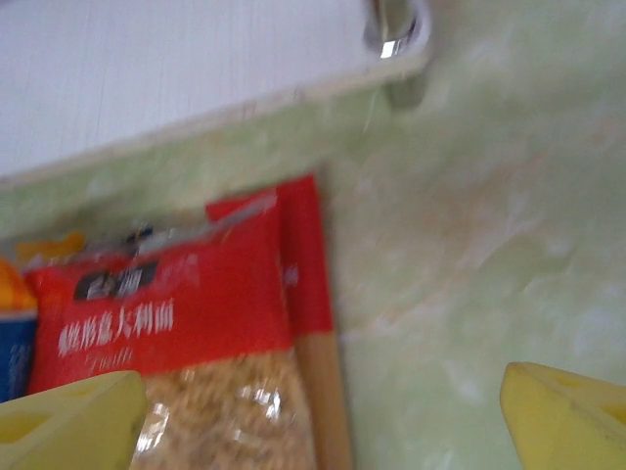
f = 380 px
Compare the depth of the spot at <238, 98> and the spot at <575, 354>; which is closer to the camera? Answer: the spot at <575, 354>
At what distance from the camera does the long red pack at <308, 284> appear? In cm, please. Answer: 23.1 centimeters
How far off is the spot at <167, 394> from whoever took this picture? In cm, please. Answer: 19.2 centimeters
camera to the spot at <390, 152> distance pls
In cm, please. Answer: 26.2 centimeters
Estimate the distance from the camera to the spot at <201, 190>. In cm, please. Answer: 31.0 centimeters
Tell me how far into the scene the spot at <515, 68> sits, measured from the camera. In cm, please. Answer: 24.7 centimeters
